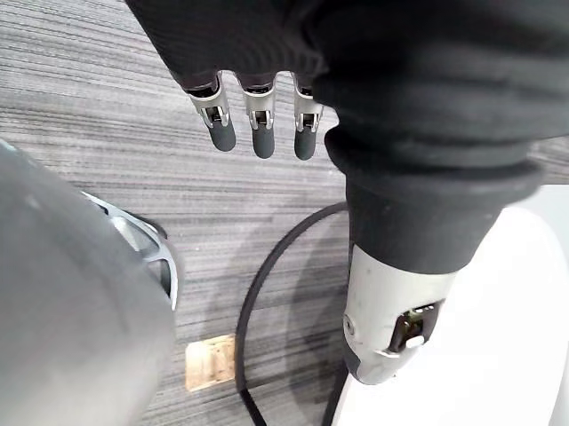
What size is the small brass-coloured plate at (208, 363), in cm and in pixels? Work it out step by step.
True span ≈ 10.9 cm
Opposite edges: (186, 363), (233, 363)
Span in the image = 233 - 186 = 47 px
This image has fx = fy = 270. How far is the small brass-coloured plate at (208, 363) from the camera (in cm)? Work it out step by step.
Distance from the camera = focal length · true span / span in the image = 270 · 10.9 / 47 = 62.6 cm
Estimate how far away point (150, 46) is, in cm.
52.4
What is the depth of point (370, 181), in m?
0.062
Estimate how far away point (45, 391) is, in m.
0.175
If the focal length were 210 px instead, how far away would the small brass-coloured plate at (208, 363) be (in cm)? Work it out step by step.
Distance from the camera = focal length · true span / span in the image = 210 · 10.9 / 47 = 48.7 cm
